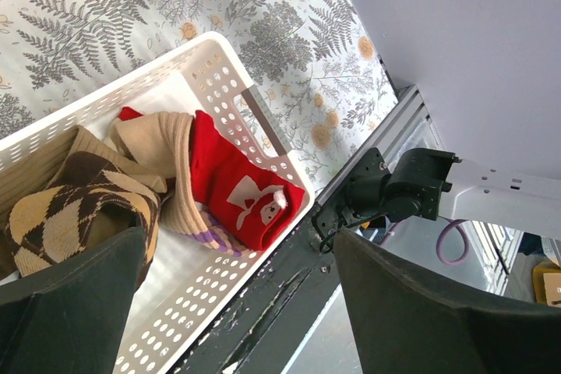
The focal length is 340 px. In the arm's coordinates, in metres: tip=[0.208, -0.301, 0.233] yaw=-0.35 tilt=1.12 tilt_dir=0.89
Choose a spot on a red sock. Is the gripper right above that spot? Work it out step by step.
Red sock: pixel (234, 187)
Spot straight below the gripper: (114, 236)
Gap right in the image: about 0.113 m
Gap up in the image: about 0.054 m
Image right, in the arm's axes = (cos(yaw), sin(yaw)) = (cos(-0.35), sin(-0.35)) = (0.939, -0.343)
Image up, in the arm's axes = (-sin(yaw), cos(yaw)) = (0.343, 0.939)
Move = gap right * image right + gap up * image up = 0.113 * (0.939, -0.343) + 0.054 * (0.343, 0.939) = (0.125, 0.012) m
Goal = tip + move = (0.208, -0.301) + (0.125, 0.012) = (0.333, -0.289) m
Length of the move = sqrt(0.125^2 + 0.012^2) = 0.126 m
Lined up (within 0.02 m)? 0.126 >= 0.02, so no
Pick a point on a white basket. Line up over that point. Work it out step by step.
White basket: pixel (195, 79)
Spot straight below the gripper: (114, 236)
Gap right in the image: about 0.071 m
Gap up in the image: about 0.174 m
Image right, in the arm's axes = (cos(yaw), sin(yaw)) = (cos(-0.35), sin(-0.35)) = (0.939, -0.343)
Image up, in the arm's axes = (-sin(yaw), cos(yaw)) = (0.343, 0.939)
Move = gap right * image right + gap up * image up = 0.071 * (0.939, -0.343) + 0.174 * (0.343, 0.939) = (0.126, 0.139) m
Goal = tip + move = (0.208, -0.301) + (0.126, 0.139) = (0.334, -0.162) m
Length of the move = sqrt(0.126^2 + 0.139^2) = 0.188 m
Lined up to begin with (within 0.02 m)? 0.188 >= 0.02, so no
